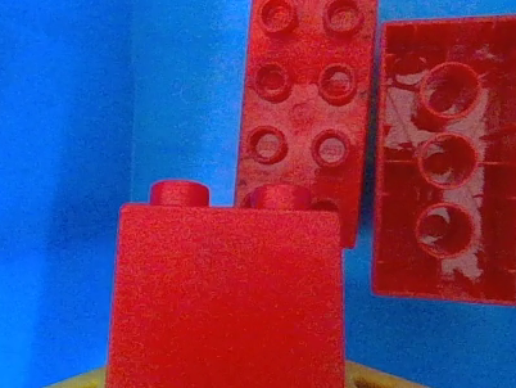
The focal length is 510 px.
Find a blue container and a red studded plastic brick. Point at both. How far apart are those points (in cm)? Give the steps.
Blue container: at (30, 55), depth ≈ 11.1 cm
Red studded plastic brick: at (455, 89), depth ≈ 11.7 cm
Difference in the image plane ≈ 9.7 cm
Depth difference = 11.7 − 11.1 = 0.6 cm
Straight-line distance = √(difference in the image plane² + depth difference²) = √(9.7² + 0.6²) = 9.7 cm
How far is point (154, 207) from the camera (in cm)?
7.1
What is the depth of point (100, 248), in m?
0.139
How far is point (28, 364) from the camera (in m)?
0.112
